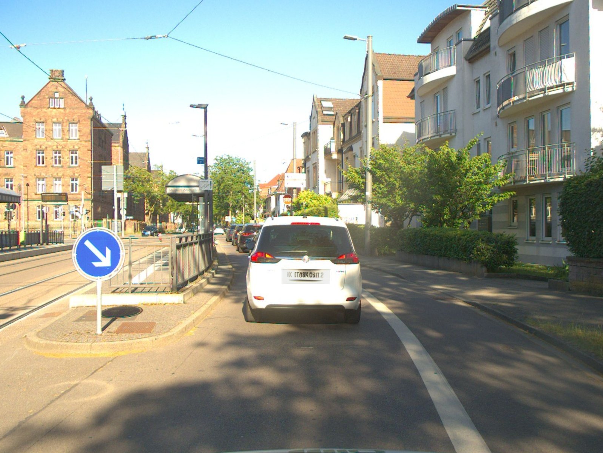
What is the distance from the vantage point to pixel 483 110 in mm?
27316

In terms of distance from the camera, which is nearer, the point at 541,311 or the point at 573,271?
the point at 541,311

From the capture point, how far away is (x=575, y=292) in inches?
488

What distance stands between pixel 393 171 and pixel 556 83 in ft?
30.7

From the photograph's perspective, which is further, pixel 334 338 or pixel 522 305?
pixel 522 305

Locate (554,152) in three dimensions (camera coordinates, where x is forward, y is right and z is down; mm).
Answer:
(20874, 8700, -2431)

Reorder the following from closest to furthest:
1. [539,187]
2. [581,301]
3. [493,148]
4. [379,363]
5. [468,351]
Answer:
1. [379,363]
2. [468,351]
3. [581,301]
4. [539,187]
5. [493,148]

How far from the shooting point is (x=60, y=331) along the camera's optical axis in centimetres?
809

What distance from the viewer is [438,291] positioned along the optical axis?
14.5 metres

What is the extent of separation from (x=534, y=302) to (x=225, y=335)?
241 inches

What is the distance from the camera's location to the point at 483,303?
457 inches

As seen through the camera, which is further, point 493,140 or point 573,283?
point 493,140

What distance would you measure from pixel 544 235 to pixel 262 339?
16294 mm

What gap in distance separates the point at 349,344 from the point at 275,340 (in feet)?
3.33

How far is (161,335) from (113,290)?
153 inches

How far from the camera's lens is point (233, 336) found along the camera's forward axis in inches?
336

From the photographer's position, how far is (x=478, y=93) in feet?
92.8

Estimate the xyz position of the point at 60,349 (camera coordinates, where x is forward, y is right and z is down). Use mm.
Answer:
(7264, -2868, 1396)

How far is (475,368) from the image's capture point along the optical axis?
22.2 feet

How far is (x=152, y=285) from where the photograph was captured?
12340mm

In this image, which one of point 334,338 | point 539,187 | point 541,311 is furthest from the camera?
point 539,187

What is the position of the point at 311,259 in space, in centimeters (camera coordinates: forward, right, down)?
(867, 14, 45)

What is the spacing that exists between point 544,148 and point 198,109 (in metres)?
12.3
